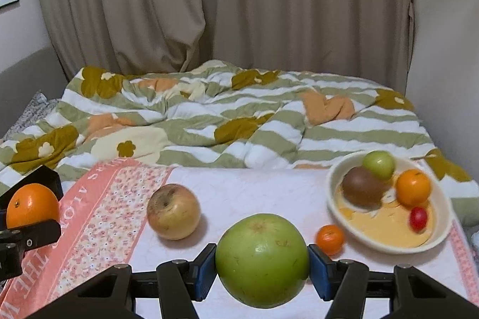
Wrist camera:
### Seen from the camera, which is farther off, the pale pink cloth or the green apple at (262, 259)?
the pale pink cloth

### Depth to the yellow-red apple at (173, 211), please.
about 30.3 cm

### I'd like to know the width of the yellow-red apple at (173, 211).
about 6.8 cm

